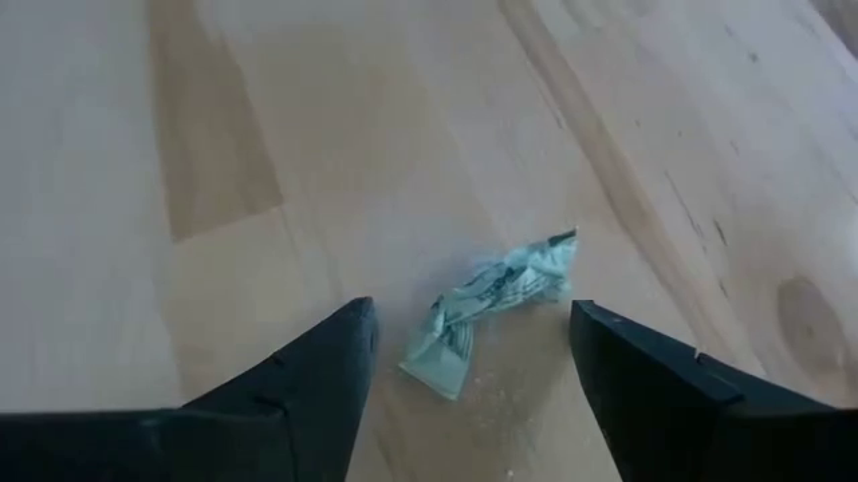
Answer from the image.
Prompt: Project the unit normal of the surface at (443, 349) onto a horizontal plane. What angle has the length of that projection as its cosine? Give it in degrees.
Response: 76

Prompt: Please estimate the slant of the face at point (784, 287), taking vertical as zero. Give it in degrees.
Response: 90

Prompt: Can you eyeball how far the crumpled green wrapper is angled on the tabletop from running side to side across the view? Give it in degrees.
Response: 41

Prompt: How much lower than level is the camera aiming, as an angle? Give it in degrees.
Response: 74

